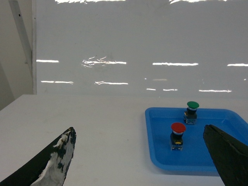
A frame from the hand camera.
1. Distance of the tray at (162,157) from the gripper fingertips? Spell it out.
Thirty-five centimetres
